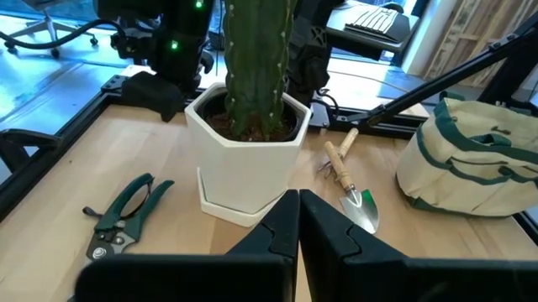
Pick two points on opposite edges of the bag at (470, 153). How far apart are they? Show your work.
Actual size ≈ 16.3 cm
Endpoints: (464, 212), (476, 102)
Apparent size = sqrt((476 - 464)^2 + (212 - 102)^2) = 111 px
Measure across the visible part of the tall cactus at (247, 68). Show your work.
Actual size ≈ 5.6 cm
Endpoints: (226, 67), (285, 70)
Apparent size = sqrt((285 - 226)^2 + (70 - 67)^2) = 59 px
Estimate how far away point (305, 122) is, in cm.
30.9
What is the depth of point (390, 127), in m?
0.559
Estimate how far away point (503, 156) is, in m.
0.329
